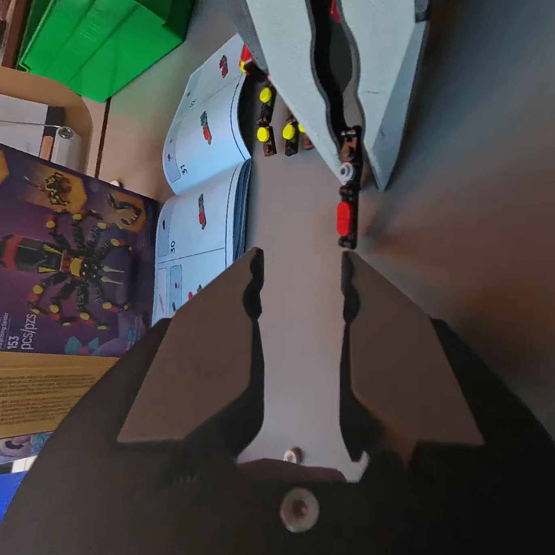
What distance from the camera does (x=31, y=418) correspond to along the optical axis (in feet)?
0.763

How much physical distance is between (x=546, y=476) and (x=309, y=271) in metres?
0.135

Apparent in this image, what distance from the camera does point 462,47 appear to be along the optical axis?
0.138 m

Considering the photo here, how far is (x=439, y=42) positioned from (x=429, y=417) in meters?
0.167

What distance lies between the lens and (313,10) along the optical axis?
4.71 inches

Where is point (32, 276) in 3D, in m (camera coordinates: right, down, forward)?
(-0.171, -0.001, 0.247)

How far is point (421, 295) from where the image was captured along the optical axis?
132mm

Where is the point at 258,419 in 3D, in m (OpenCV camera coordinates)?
(-0.004, 0.034, 0.077)

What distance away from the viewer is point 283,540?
0.151 ft

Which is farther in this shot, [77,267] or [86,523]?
[77,267]

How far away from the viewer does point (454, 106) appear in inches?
5.37

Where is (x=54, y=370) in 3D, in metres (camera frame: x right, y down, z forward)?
(-0.156, 0.066, 0.245)

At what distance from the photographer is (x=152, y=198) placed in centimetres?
32.8

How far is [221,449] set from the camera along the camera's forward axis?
6.8 cm

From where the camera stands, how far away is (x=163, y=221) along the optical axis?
0.286 m

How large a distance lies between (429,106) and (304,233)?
87 millimetres

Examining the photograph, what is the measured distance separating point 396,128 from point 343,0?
0.152 feet

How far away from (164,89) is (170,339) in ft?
1.233

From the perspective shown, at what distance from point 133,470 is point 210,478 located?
0.014 m
